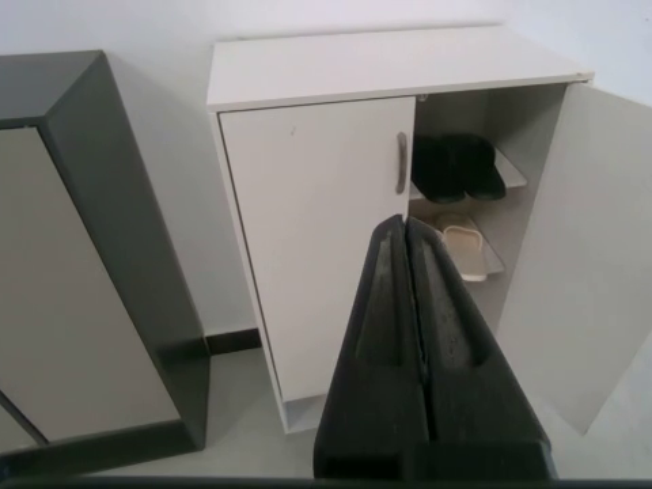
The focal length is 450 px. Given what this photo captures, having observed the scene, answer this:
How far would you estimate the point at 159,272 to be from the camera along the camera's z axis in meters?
0.85

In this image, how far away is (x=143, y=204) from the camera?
80.9 centimetres

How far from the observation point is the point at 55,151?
0.54 m

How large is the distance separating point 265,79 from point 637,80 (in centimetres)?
81.3

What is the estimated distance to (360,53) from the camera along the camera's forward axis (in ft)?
2.13

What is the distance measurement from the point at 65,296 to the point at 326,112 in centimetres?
44.7

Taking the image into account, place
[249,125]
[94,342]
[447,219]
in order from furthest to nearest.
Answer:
1. [447,219]
2. [94,342]
3. [249,125]

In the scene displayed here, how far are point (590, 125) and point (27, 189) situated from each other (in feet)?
2.34

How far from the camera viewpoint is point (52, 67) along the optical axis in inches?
25.96

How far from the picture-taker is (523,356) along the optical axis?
2.853 feet

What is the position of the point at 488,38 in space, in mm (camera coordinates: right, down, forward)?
(254, -323, 695)

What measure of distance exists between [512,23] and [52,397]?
102.5cm

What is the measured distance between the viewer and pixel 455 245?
35.00 inches

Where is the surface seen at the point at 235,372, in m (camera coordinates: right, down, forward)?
(-0.219, 0.313, 1.128)

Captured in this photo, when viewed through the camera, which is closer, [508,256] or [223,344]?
[508,256]

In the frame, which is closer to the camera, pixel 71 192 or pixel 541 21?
pixel 71 192

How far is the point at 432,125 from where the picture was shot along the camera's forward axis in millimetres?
860

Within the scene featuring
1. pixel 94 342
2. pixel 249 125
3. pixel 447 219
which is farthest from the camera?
pixel 447 219

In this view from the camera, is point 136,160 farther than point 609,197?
Yes

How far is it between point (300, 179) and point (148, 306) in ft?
1.18

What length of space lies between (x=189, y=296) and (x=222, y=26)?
0.57 m

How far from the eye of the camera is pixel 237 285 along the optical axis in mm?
1058

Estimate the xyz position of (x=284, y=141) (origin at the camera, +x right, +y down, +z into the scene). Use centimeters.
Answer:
(-5.0, -12.6, 56.5)
